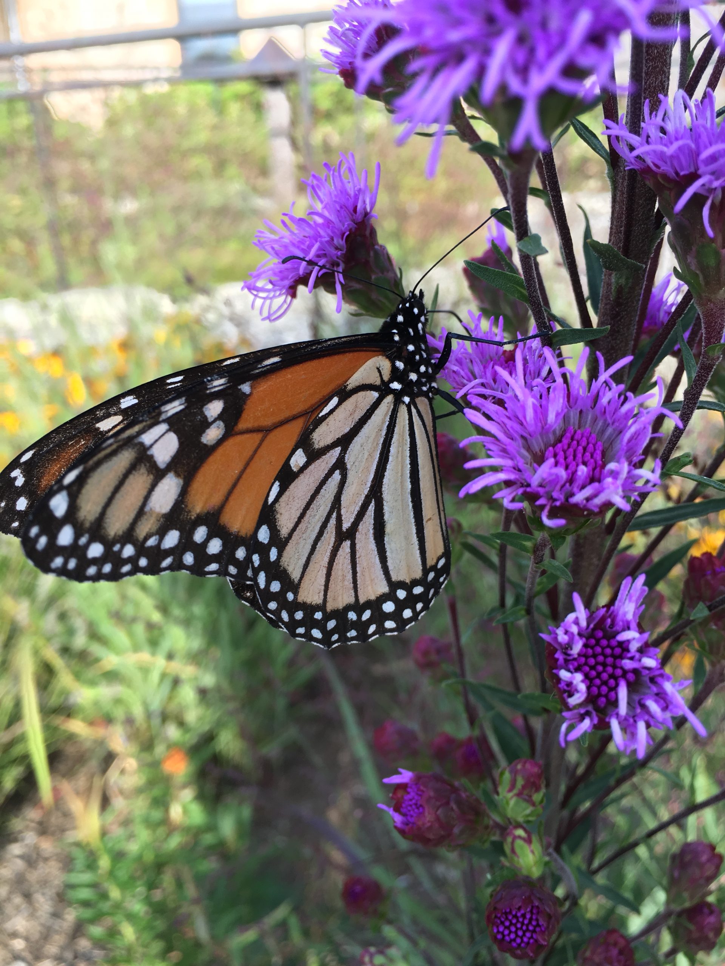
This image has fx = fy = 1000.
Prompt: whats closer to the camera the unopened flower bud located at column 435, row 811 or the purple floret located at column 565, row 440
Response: purple floret

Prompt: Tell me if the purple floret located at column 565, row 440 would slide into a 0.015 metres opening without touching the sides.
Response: Nope

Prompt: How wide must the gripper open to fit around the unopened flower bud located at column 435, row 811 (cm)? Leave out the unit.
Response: 1.3

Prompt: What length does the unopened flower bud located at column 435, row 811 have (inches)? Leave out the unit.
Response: 0.8

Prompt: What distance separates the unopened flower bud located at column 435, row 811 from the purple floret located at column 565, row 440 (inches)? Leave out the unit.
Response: 2.8

